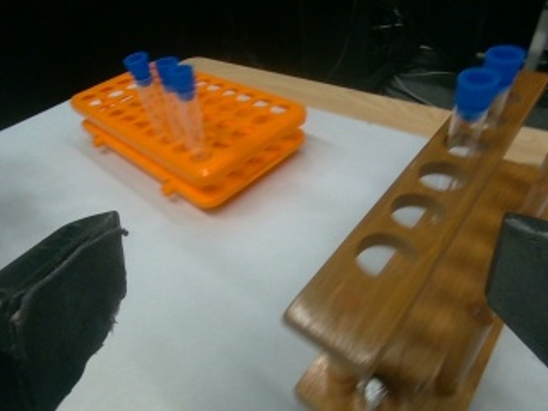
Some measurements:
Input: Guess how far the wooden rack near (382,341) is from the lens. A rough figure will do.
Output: Approx. 0.12 metres
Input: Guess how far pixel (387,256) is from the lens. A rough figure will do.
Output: Approx. 0.25 metres
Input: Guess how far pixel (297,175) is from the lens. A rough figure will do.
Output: Approx. 0.33 metres
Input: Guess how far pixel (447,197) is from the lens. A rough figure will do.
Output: Approx. 0.17 metres
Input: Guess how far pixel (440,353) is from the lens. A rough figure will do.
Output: Approx. 0.19 metres
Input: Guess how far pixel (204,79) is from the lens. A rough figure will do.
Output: Approx. 0.40 metres
